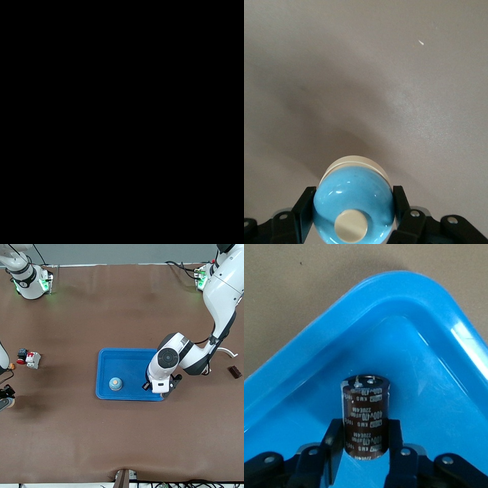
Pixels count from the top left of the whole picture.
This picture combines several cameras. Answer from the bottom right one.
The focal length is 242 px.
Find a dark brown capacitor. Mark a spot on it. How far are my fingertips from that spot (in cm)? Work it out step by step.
Where the fingertips would meet: at (365, 441), depth ≈ 16.4 cm
Dark brown capacitor: at (364, 413), depth ≈ 14.2 cm
Ahead = object depth − fingertip depth = 14.2 − 16.4 = -2.2 cm
Right of the fingertips ≈ 0.1 cm
Down from the fingertips ≈ -2.5 cm
Distance = √(ahead² + right² + down²) = √((-2.2)² + 0.1² + (-2.5)²) = 3.3 cm
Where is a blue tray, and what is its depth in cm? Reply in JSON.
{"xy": [397, 292], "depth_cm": 12.3}
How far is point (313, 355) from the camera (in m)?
0.129
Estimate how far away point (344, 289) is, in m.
0.153
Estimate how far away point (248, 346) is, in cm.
16.2
